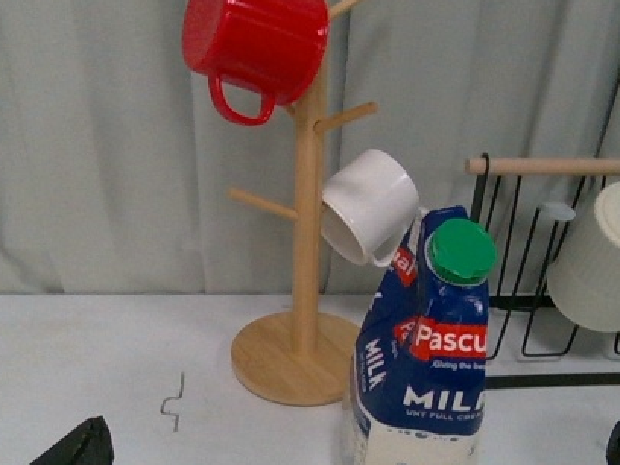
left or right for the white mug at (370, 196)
right
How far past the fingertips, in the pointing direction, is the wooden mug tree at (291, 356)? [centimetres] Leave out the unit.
34.5
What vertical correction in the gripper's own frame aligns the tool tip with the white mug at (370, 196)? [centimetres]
9.4 down
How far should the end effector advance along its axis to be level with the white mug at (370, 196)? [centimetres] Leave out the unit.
35.6
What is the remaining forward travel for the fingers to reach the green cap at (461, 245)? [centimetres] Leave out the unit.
17.5
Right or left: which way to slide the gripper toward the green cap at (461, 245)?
right
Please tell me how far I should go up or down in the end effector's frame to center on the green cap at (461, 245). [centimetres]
5.0 down
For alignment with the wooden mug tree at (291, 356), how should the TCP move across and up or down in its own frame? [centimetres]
1.0 left / 23.3 down
